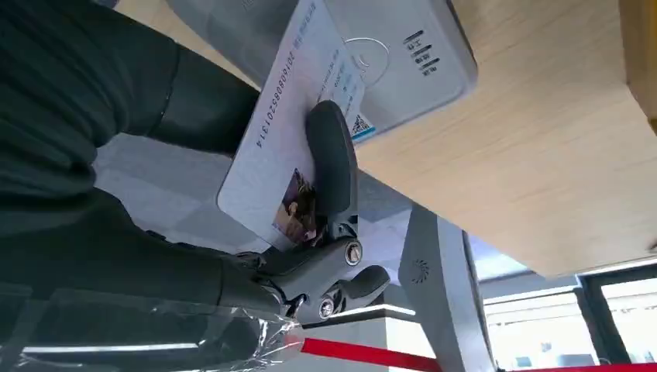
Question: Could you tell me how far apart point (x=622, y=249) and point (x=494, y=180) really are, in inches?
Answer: About 9.0 in apart.

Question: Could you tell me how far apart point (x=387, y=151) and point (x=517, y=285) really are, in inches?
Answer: About 132.1 in apart.

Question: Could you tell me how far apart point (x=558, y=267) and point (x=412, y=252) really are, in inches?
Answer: About 37.7 in apart.

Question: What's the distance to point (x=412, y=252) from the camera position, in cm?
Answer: Depth: 135.4 cm.

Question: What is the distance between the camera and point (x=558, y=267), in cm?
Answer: Maybe 41.2 cm.

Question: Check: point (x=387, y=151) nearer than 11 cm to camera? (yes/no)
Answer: No

